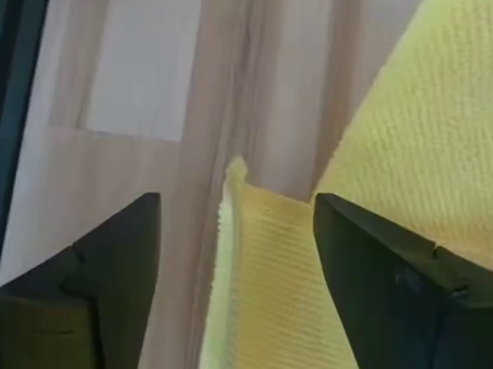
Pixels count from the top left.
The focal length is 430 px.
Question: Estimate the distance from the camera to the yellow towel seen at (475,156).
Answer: Roughly 12.3 centimeters

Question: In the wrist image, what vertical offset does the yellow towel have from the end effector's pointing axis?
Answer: Up by 0.7 centimeters

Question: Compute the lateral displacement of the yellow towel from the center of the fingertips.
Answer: Right by 7.0 centimeters

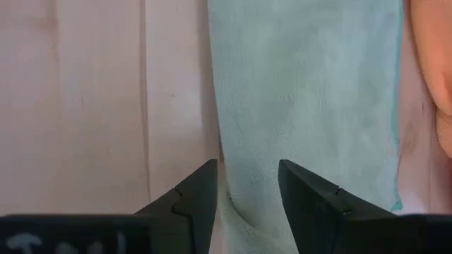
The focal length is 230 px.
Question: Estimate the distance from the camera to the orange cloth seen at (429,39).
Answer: Roughly 21.5 centimeters

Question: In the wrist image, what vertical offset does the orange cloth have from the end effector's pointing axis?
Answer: Up by 5.9 centimeters

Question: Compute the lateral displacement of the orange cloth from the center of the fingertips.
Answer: Right by 18.0 centimeters

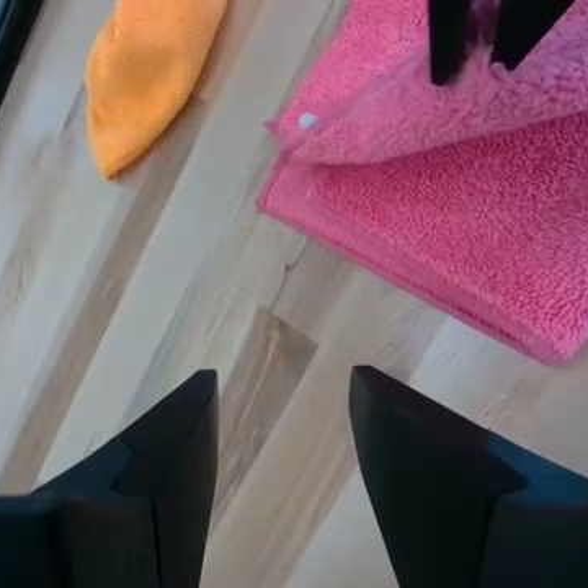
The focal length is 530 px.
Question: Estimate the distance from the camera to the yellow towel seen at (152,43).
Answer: Roughly 29.7 centimeters

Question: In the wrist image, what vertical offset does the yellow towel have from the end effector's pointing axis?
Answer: Up by 9.0 centimeters

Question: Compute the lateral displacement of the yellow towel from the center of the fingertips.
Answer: Left by 5.6 centimeters

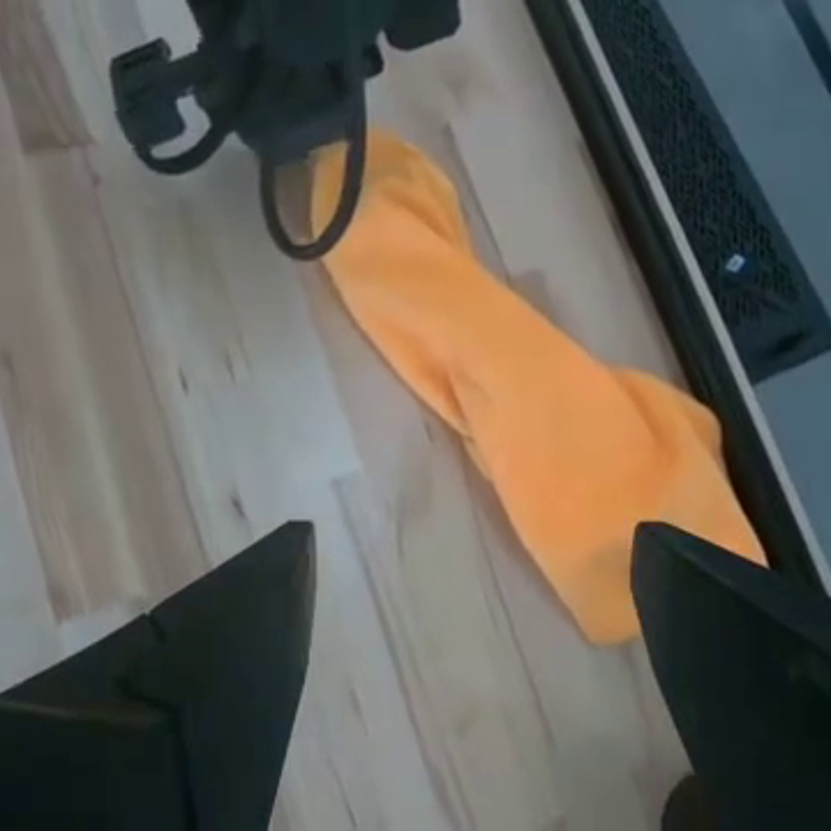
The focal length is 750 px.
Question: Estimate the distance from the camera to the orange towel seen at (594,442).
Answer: Roughly 42.1 centimeters

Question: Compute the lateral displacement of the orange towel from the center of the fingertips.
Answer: Right by 9.5 centimeters

